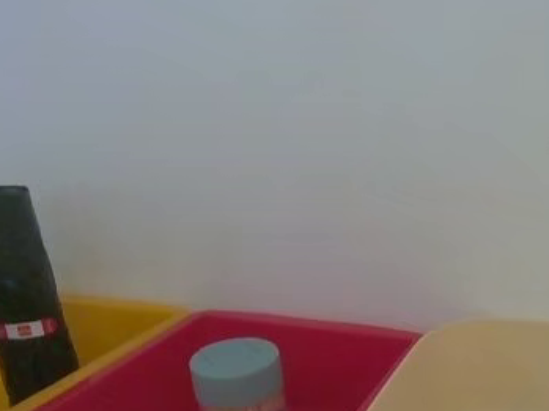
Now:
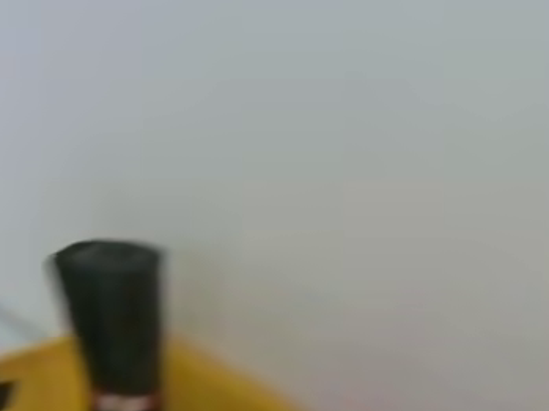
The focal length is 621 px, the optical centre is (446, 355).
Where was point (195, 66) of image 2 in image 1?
[9, 29]
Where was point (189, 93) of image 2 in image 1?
[10, 56]
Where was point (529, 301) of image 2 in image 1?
[341, 137]
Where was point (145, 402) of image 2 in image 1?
[49, 325]
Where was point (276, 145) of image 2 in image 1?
[102, 79]
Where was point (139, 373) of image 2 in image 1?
[36, 296]
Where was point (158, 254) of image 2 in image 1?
[22, 184]
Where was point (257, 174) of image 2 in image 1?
[93, 110]
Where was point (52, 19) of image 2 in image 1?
out of view
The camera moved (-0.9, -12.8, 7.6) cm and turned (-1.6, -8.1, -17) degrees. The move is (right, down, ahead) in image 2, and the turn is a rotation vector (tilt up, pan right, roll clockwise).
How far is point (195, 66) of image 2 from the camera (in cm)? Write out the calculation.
Match in image 1: (9, 29)
Lens distortion: too large to triangulate
Depth ≈ 35.7 cm
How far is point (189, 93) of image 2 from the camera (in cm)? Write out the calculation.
Match in image 1: (10, 56)
Lens distortion: too large to triangulate
Depth ≈ 36.7 cm
